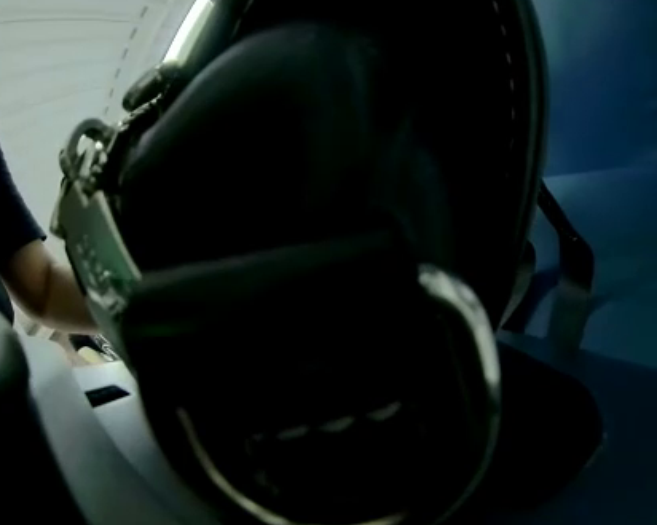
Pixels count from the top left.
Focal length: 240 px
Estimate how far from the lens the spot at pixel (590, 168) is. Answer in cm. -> 16.5
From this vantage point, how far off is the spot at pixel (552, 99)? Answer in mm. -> 140
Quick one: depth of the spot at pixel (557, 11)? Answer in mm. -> 70
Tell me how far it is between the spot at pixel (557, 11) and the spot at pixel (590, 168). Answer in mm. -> 189
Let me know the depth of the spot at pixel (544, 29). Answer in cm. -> 9.1
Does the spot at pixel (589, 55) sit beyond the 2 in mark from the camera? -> Yes.
